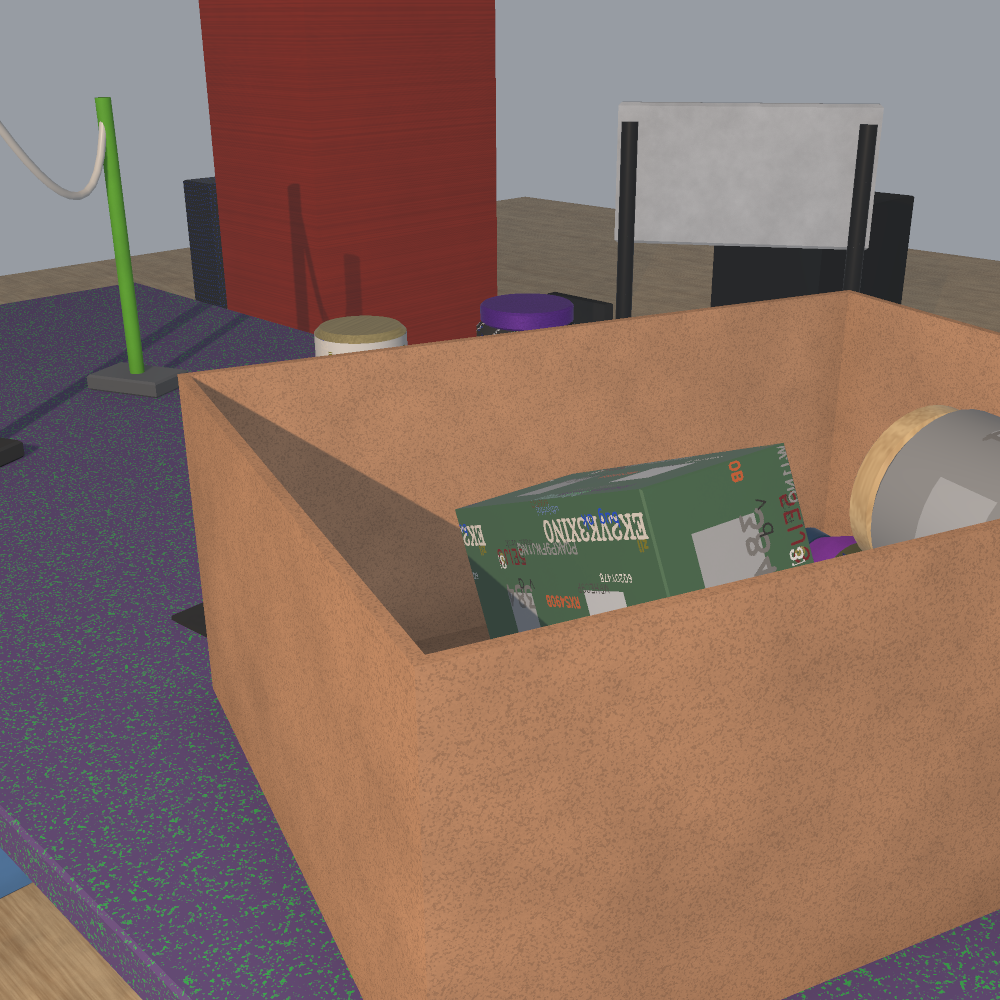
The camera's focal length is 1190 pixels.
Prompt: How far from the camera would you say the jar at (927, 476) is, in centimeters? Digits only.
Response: 50.1

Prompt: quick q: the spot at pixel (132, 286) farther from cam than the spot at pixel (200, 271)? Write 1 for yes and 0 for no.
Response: 0

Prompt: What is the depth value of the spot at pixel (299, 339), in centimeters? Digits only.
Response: 129.6

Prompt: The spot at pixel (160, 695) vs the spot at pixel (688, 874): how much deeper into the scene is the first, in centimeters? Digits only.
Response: 24.1

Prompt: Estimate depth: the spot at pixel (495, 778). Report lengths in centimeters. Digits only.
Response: 33.0

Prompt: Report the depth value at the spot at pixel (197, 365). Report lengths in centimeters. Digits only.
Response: 120.3

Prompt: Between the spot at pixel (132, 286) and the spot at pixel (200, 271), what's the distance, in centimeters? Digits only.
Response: 246.4

